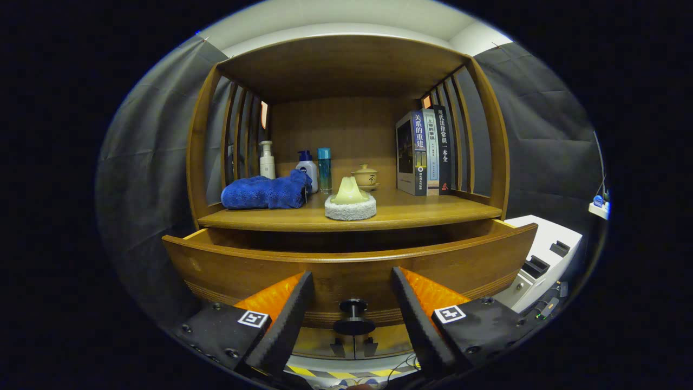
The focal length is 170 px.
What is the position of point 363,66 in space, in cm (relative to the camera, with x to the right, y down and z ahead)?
(3.1, -38.1, 32.3)

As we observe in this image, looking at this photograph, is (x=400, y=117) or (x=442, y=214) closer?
(x=442, y=214)

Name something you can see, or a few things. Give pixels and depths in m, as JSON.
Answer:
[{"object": "drawer", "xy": [346, 268], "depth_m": 0.142}]

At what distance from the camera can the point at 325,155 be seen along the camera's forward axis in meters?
0.497

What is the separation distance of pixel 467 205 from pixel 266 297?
34.0cm

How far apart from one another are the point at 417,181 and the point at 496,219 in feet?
0.733

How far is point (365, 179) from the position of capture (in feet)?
1.669

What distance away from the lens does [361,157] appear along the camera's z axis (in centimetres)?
57.3

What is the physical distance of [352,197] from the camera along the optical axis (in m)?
0.248

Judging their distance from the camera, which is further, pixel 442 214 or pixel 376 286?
pixel 442 214

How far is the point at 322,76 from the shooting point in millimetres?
365

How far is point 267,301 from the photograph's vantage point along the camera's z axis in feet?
0.280

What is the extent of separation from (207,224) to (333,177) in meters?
0.431

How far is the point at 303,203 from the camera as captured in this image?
352 mm

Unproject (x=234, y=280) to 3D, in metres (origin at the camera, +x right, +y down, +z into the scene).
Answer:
(-0.134, 0.111, 0.142)

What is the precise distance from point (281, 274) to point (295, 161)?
19.88 inches

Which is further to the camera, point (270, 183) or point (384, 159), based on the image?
point (384, 159)

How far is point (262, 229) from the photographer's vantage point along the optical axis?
224mm
